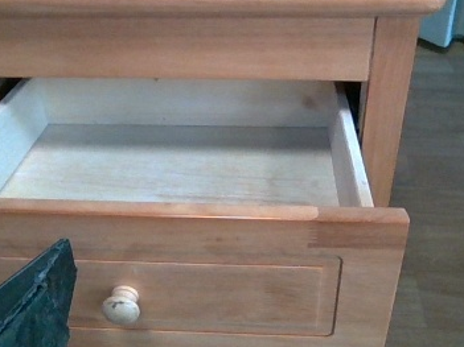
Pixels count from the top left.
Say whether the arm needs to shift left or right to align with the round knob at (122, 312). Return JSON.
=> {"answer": "left"}
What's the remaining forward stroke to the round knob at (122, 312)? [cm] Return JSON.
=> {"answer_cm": 16.3}
